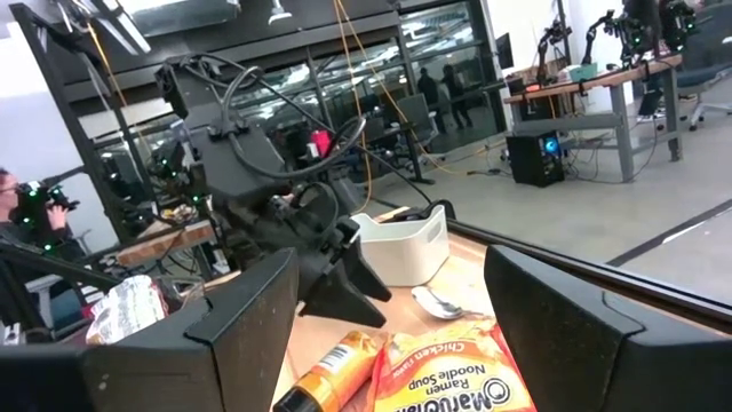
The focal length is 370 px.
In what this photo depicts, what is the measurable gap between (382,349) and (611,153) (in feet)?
12.63

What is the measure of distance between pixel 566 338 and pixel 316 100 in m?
4.69

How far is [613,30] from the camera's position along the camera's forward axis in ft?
9.43

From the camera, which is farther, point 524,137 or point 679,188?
point 524,137

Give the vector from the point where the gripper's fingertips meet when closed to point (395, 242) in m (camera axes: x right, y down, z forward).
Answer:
(0.034, 0.038, 0.429)

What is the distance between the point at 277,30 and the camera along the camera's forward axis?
4.23m

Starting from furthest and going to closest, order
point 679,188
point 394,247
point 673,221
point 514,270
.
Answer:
1. point 679,188
2. point 673,221
3. point 394,247
4. point 514,270

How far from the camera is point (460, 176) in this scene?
15.246 ft

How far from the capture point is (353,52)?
462.8cm

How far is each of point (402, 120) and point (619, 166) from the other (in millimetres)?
2424

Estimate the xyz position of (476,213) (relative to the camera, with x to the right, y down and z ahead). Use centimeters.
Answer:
(98.9, 9.3, 327.9)

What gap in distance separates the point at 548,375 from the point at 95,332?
58.3cm

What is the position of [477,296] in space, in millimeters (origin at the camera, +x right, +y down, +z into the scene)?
(146, 121, 478)

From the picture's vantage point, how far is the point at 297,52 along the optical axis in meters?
4.41

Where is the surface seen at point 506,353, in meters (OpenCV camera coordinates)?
(0.126, 0.133, 0.329)

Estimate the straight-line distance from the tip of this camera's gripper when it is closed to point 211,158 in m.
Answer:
0.24

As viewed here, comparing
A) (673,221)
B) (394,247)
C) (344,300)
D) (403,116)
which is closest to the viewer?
(344,300)

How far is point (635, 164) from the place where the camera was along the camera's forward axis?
3.16 meters

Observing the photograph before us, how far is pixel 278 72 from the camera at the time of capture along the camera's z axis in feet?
14.40

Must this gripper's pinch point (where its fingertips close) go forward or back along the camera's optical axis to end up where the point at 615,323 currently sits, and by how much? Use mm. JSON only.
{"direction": "back", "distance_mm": 45}

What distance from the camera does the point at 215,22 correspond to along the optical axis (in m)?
3.83

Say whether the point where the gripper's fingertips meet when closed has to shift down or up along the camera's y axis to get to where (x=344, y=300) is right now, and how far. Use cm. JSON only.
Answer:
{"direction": "down", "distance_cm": 7.1}

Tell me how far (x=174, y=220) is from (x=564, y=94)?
10.868 ft

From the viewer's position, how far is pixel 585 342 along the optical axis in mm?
70

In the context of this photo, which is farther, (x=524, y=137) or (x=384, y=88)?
(x=384, y=88)

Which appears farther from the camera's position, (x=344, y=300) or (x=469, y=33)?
(x=469, y=33)

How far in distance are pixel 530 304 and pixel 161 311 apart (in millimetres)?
531
